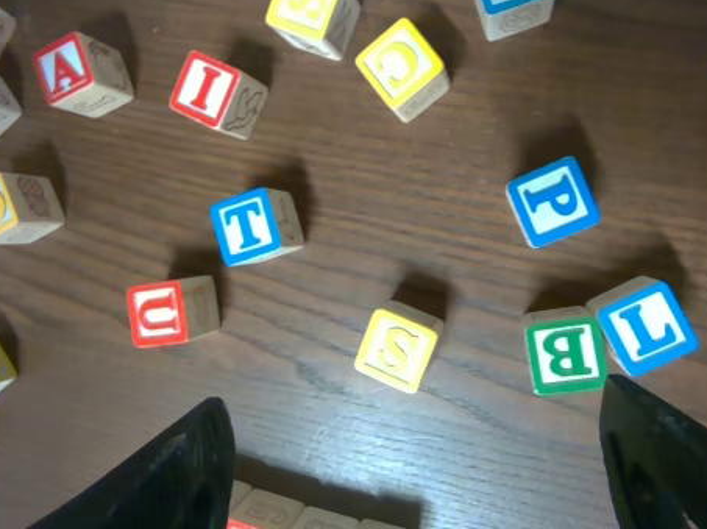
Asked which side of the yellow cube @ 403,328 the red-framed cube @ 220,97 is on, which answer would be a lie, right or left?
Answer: right
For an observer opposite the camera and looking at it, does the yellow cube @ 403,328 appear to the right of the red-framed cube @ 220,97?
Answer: no
